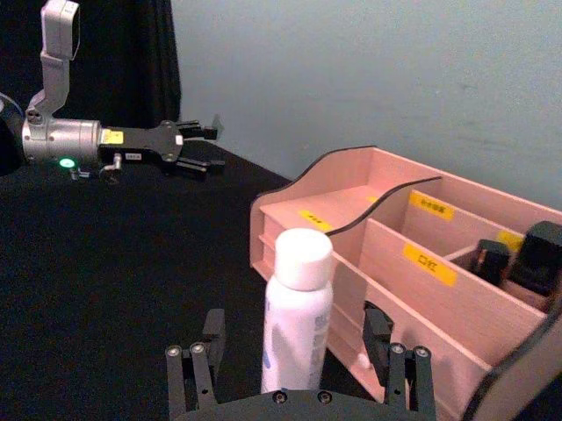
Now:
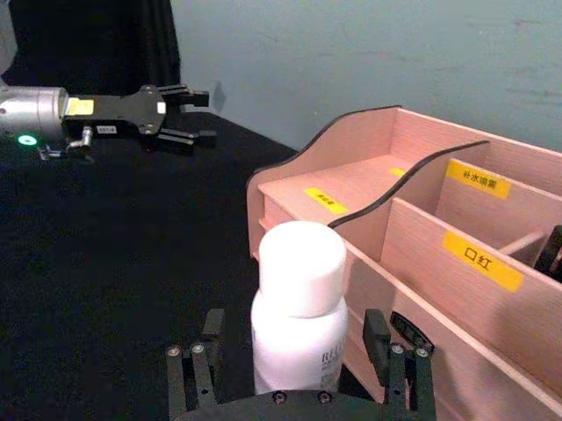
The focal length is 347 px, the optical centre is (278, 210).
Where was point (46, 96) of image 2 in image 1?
[86, 128]
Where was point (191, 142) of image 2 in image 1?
[204, 169]
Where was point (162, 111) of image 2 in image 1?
[180, 143]
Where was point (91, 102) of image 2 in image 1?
[121, 133]
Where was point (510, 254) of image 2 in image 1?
[451, 260]
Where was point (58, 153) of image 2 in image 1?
[87, 175]
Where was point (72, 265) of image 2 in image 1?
[97, 270]
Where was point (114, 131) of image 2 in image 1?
[139, 157]
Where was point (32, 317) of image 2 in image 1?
[69, 311]
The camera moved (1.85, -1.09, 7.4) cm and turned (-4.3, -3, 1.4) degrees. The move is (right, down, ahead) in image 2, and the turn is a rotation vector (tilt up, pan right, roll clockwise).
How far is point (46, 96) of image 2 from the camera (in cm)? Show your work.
Match in image 1: (86, 128)
Lens distortion: small
Without the rotation = (86, 128) rotated by (4.3, 3, -1.4) degrees = (103, 107)
Shift in x = 103 − 46 = 57 px
Pixels from centre = 103 − 278 = -175 px
Depth = (focal length × move right − pixels from centre × move ahead) ÷ shift = (347 × 1.85 − (-175) × 7.4) ÷ 57 = (641.95 − (-1295)) ÷ 57 = 1936.95 ÷ 57 = 34.0 cm
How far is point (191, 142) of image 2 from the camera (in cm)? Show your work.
Match in image 1: (204, 169)
Lens distortion: small
Without the rotation = (204, 169) rotated by (4.3, 3, -1.4) degrees = (221, 144)
Shift in x = 221 − 191 = 30 px
Pixels from centre = 221 − 278 = -57 px
Depth = (focal length × move right − pixels from centre × move ahead) ÷ shift = (347 × 1.85 − (-57) × 7.4) ÷ 30 = (641.95 − (-421.8)) ÷ 30 = 1063.75 ÷ 30 = 35.5 cm
